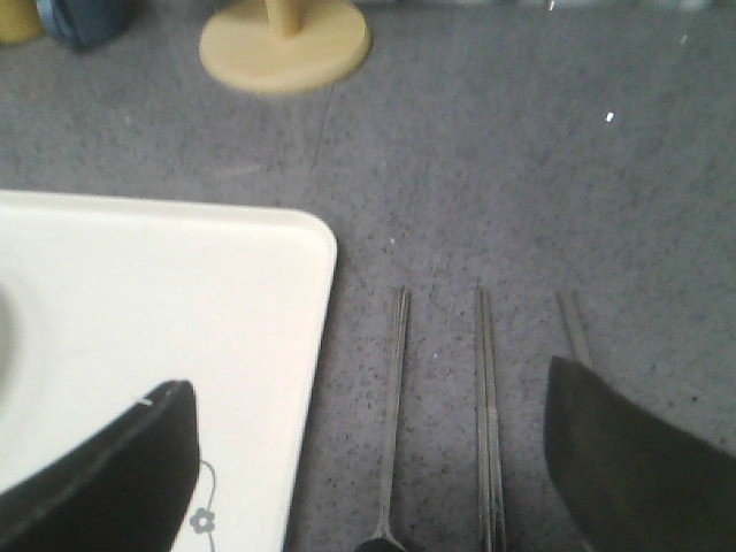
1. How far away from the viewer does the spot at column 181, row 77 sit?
46.5 cm, roughly.
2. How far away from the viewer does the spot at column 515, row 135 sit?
41.4 cm, roughly.
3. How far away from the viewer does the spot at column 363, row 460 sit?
28.0 cm, roughly.
